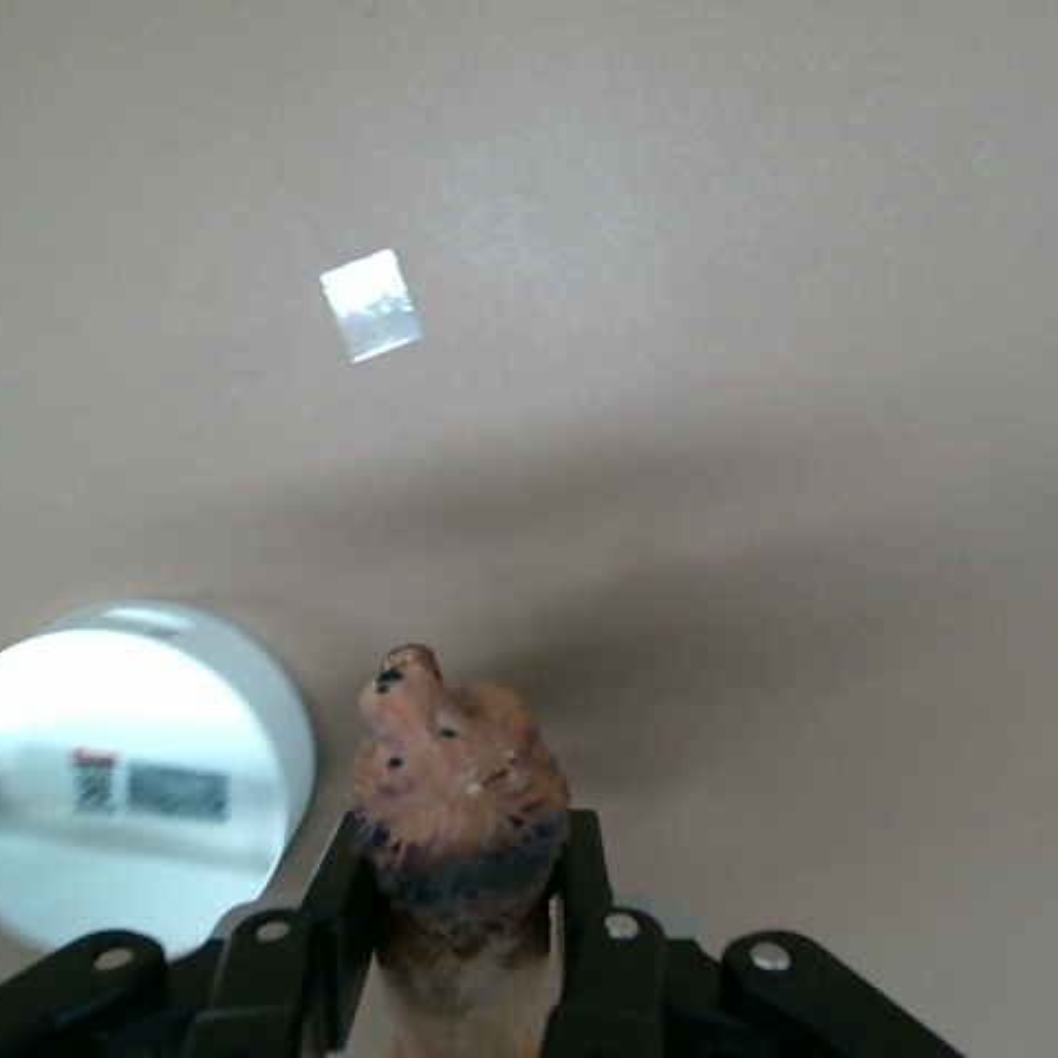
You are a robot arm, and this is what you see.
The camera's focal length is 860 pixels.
> Is the small pale scrap at <369, 296> small enough across to fit a 0.5 in opening?
No.
> How far back from the lens is the small pale scrap at <369, 296>? I need it in inches.
10.8 in.
